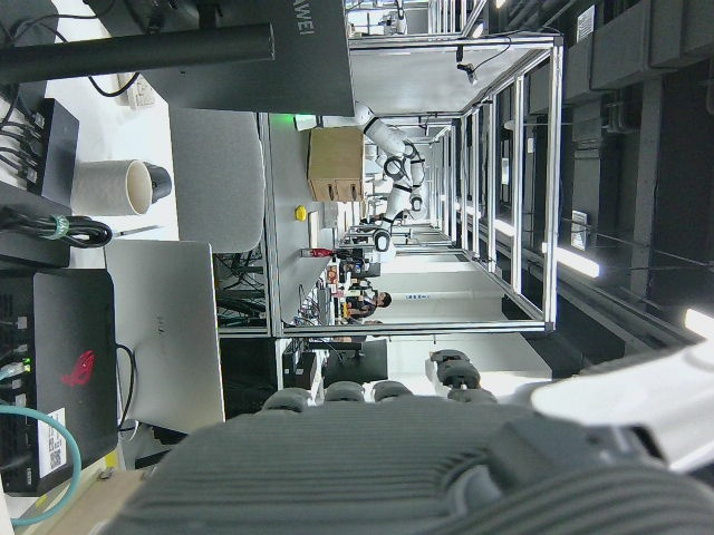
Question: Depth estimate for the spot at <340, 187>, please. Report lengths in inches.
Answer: I'd say 106.6 in.

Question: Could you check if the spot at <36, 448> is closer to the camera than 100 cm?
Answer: yes

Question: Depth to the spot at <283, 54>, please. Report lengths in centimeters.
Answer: It's 69.8 cm away.

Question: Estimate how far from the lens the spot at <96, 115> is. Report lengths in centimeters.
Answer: Somewhere near 83.8 cm.

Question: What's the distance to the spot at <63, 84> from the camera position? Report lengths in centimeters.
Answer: About 76.6 cm.

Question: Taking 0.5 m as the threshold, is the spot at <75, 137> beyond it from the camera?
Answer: yes

